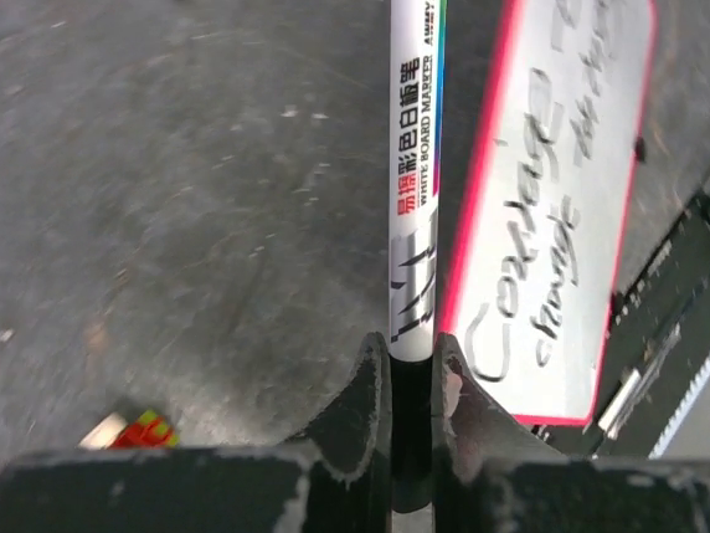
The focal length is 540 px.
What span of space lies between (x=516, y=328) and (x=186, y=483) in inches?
11.65

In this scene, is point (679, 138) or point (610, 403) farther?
point (679, 138)

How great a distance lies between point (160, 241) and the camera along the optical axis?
17.09 inches

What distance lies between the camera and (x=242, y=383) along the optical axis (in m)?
0.43

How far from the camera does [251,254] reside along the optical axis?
0.45 m

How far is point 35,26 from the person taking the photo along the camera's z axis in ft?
1.42

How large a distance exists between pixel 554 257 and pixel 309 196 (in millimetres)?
211

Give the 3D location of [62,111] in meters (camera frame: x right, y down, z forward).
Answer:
(-0.216, -0.116, 0.430)

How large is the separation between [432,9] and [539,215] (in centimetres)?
24.6

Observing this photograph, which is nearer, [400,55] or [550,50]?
[400,55]

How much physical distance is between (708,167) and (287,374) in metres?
0.50

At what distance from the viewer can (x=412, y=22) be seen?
0.10 m

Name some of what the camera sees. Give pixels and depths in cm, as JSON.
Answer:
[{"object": "white board marker", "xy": [415, 164], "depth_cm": 10.7}]

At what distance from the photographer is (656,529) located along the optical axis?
29 mm

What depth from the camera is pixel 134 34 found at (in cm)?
44.6

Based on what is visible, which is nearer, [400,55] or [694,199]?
[400,55]

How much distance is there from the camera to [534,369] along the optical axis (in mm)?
338

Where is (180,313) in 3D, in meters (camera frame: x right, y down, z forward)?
(-0.133, 0.037, 0.432)
